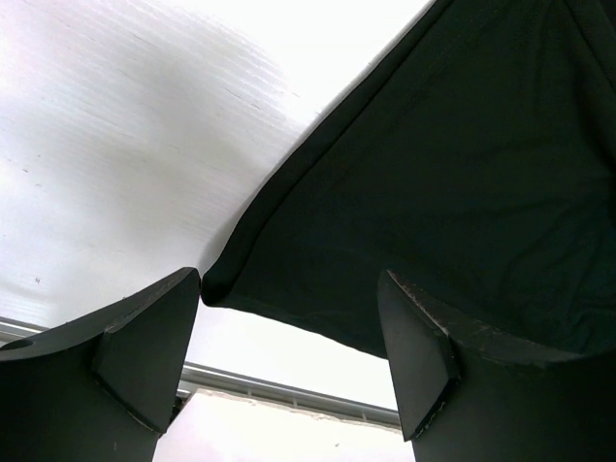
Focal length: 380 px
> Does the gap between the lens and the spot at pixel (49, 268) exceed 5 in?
Yep.
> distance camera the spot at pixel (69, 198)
8.6 in.
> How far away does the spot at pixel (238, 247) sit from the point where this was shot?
9.9 in.
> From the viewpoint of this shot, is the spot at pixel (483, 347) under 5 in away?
Yep.
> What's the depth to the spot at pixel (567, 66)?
8.1 in.
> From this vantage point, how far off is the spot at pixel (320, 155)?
8.7 in.
